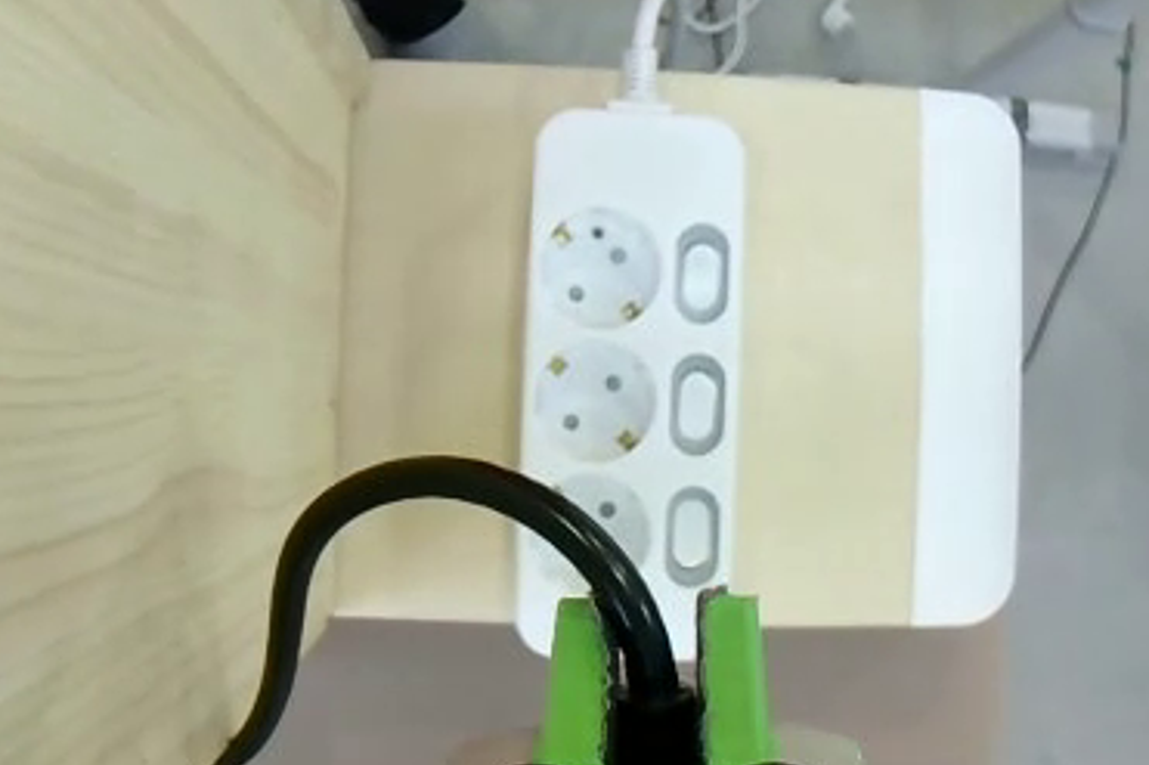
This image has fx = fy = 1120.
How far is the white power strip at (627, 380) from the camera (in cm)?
35.1
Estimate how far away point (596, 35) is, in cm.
135.2
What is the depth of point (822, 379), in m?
0.398
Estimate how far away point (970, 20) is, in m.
1.395
